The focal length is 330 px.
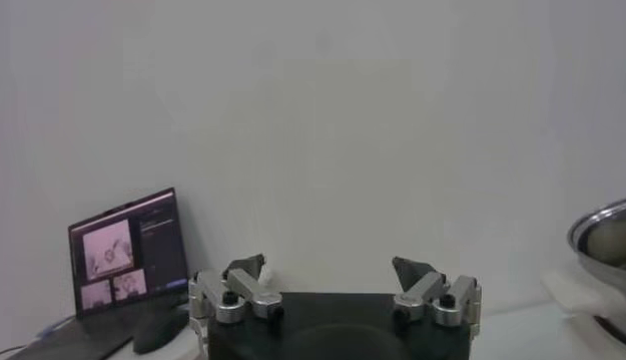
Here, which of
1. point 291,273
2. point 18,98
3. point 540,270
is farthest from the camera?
point 18,98

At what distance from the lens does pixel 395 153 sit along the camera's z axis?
2.181ft

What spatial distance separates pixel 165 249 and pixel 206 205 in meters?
0.143

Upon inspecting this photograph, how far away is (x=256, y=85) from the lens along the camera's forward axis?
732 millimetres

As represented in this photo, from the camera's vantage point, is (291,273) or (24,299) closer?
(291,273)

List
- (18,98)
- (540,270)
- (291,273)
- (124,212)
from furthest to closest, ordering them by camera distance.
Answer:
1. (18,98)
2. (124,212)
3. (291,273)
4. (540,270)

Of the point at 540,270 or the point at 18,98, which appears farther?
the point at 18,98

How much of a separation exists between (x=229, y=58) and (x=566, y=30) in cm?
65.7

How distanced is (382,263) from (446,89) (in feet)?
1.214

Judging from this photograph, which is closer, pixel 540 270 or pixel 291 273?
pixel 540 270

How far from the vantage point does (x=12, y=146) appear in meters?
0.943

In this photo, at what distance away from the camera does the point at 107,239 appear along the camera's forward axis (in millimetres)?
845

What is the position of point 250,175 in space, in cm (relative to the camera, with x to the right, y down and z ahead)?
(-14.1, -0.9, 75.2)

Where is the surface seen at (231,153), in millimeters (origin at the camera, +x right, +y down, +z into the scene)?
(-186, -60, 760)

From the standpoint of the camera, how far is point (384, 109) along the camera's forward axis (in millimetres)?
664

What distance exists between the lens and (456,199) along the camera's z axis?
25.25 inches

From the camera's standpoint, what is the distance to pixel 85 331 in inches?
28.03

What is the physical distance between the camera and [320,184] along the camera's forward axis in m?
0.711

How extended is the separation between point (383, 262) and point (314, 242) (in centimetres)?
15.3

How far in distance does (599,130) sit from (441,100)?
273 millimetres

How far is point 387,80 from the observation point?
657 millimetres

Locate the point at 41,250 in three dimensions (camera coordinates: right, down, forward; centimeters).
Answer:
(-77.6, 20.0, 94.2)

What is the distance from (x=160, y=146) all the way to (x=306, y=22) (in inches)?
17.88
